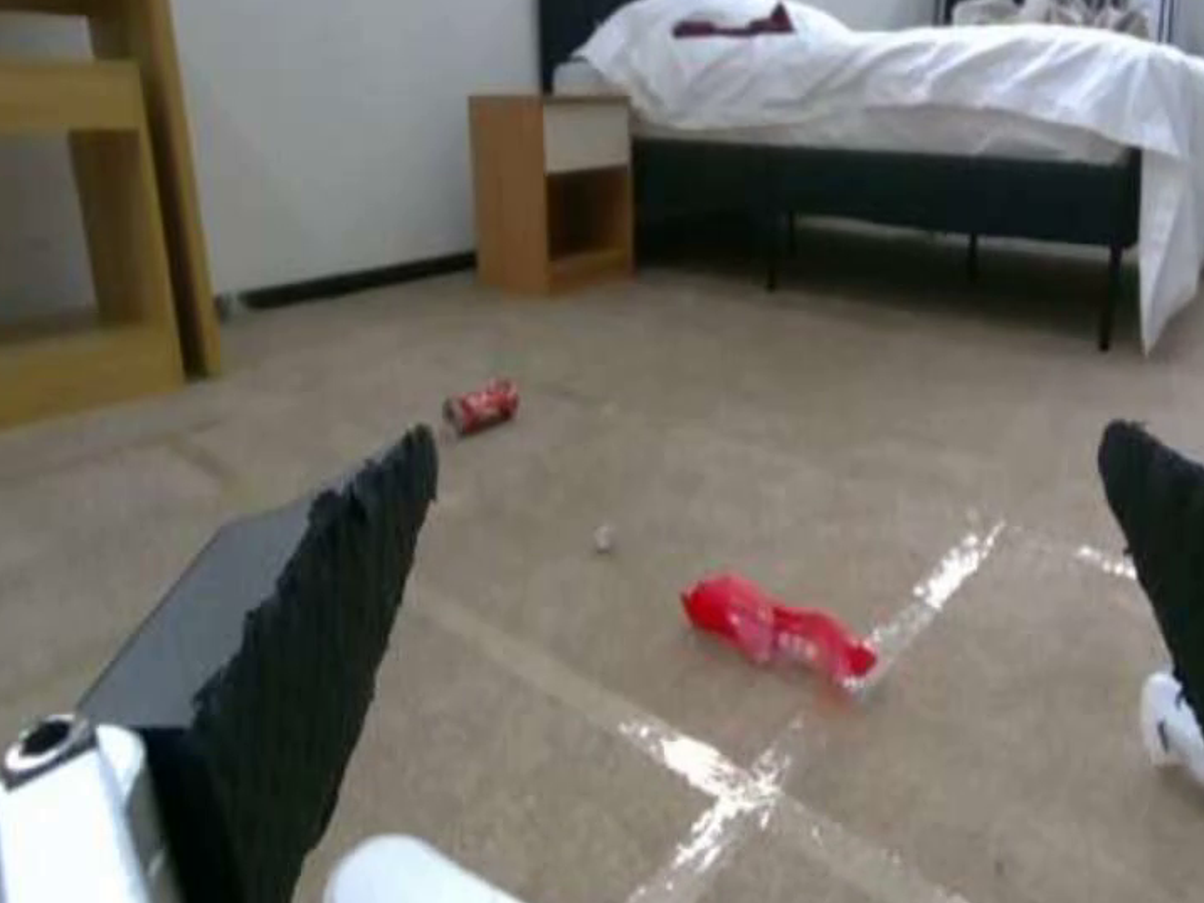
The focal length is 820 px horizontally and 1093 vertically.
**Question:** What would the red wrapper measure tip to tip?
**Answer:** About 8.7 inches.

